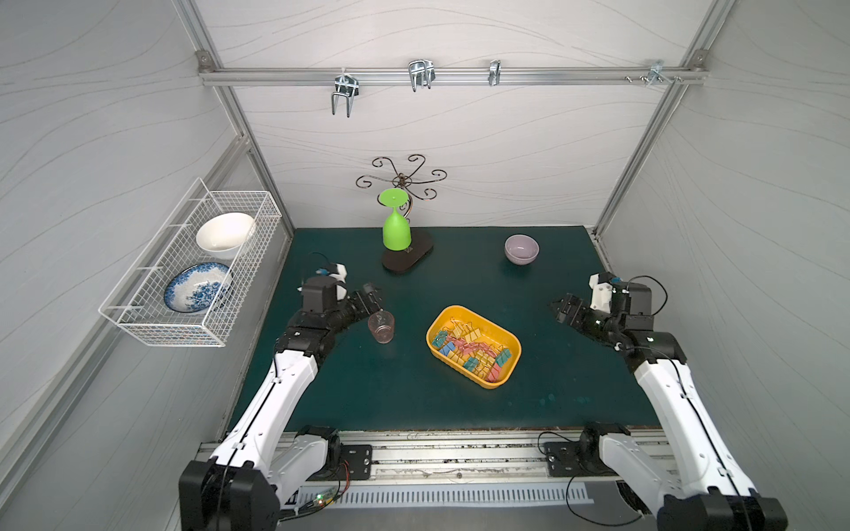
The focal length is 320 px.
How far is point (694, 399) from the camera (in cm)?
46.7
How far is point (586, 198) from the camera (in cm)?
117.6
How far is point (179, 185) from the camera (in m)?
0.72
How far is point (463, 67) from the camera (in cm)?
82.7
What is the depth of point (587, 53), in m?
0.82
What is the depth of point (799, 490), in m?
0.60
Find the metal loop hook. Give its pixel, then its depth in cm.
(422, 72), 78.2 cm
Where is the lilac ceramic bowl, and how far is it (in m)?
(520, 248), 1.145 m
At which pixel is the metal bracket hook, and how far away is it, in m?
(656, 73), 0.787 m
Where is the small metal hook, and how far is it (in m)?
(494, 78), 0.800 m
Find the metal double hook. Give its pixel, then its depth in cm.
(346, 86), 80.3 cm
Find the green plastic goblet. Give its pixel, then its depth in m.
(397, 228), 0.914 m
